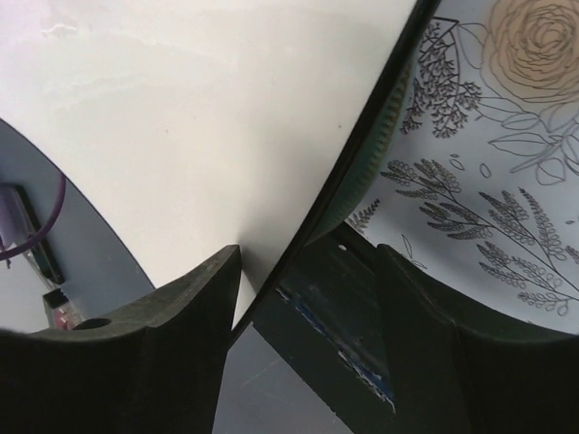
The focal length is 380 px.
Prompt: How close are the fingertips to the flower at [554, 41], distance-wise?
A) 0.07 metres
B) 0.11 metres
C) 0.16 metres
D) 0.25 metres
Response: B) 0.11 metres

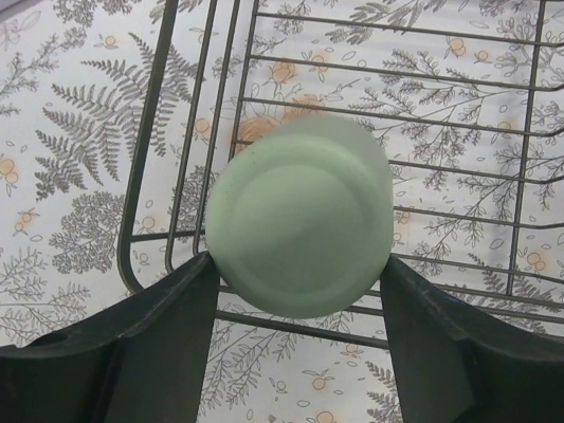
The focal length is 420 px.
Prompt: How close are the fingertips to the pale green cup at [301, 209], distance-wise?
A) 0.03 metres
B) 0.02 metres
Response: A) 0.03 metres

